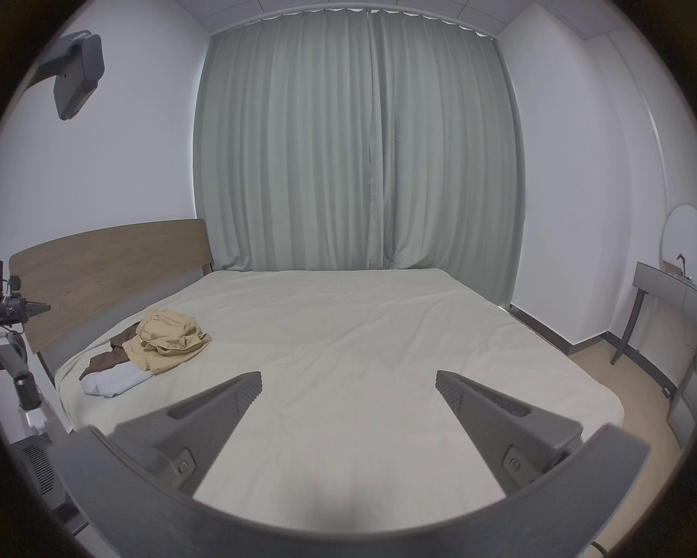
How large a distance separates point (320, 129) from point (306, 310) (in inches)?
50.37

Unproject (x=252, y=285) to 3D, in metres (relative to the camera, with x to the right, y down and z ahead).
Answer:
(-0.614, 0.040, 1.130)

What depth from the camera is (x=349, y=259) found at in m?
1.507

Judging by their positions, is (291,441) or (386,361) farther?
(386,361)

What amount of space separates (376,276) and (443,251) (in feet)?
2.041

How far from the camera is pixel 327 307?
0.837 meters

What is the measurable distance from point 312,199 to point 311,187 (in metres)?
0.088

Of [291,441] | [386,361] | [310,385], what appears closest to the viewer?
[291,441]

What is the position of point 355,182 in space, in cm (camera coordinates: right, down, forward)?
(5.4, -71.6, 129.5)

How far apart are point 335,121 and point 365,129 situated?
0.230 m

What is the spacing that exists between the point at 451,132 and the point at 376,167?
68.7cm

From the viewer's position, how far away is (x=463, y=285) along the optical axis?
108.7cm

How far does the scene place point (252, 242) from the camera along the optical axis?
4.705ft

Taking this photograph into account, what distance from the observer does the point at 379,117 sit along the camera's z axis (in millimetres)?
1075

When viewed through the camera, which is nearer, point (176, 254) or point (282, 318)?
point (282, 318)

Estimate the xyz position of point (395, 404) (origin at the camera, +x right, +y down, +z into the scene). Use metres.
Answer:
(0.105, 0.272, 0.358)

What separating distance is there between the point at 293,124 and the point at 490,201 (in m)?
1.658

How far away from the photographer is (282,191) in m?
1.319

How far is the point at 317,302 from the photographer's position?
2.915 feet

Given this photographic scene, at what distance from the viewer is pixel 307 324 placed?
27.28 inches

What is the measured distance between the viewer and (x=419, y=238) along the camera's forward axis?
1.372 meters

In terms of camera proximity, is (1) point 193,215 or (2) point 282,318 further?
(1) point 193,215

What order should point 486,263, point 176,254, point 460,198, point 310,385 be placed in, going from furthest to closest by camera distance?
point 486,263 → point 460,198 → point 176,254 → point 310,385
